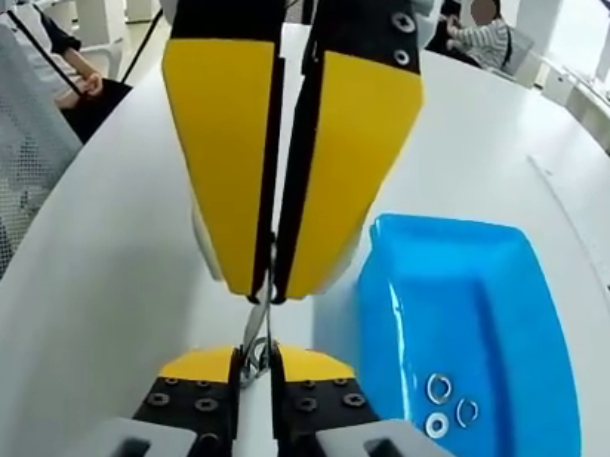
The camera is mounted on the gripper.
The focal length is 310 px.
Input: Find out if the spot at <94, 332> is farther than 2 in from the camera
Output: yes
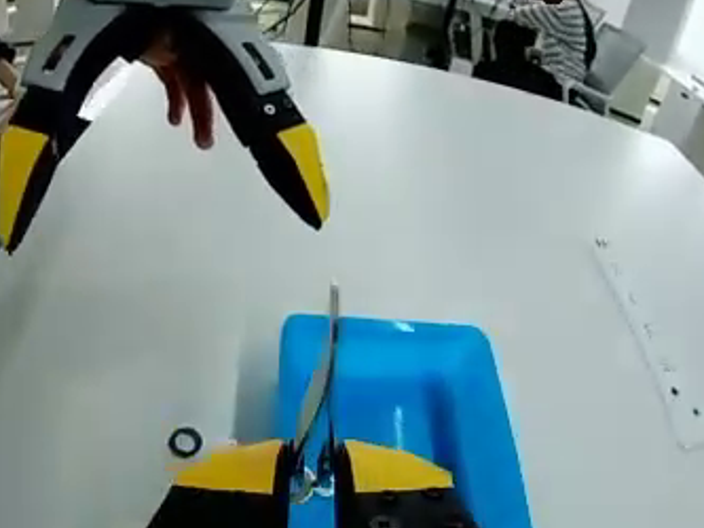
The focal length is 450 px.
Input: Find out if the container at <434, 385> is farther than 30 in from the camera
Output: no
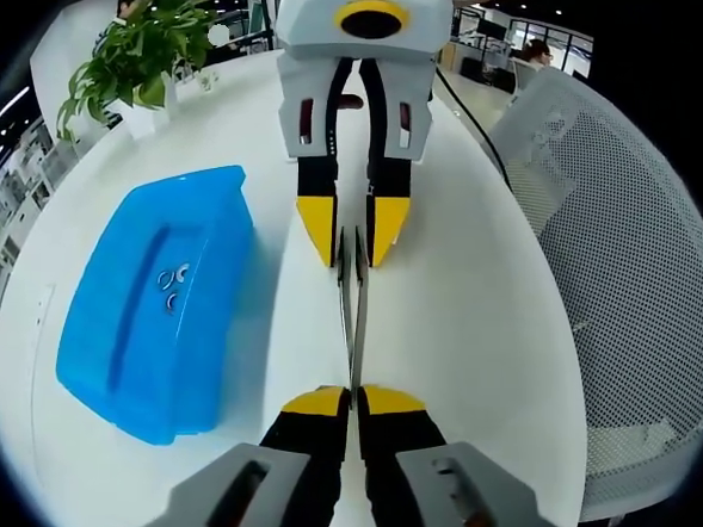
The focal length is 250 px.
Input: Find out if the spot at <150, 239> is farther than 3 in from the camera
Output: yes
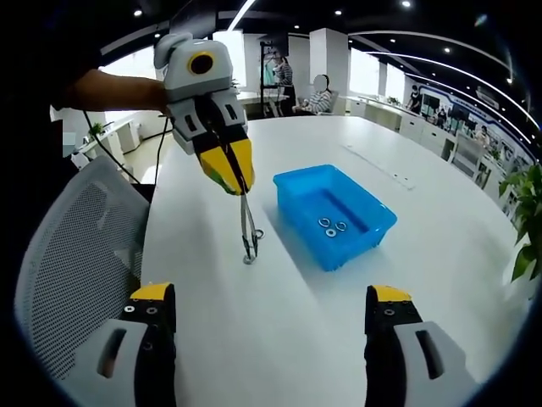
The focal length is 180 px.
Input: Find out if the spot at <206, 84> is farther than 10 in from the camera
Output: no
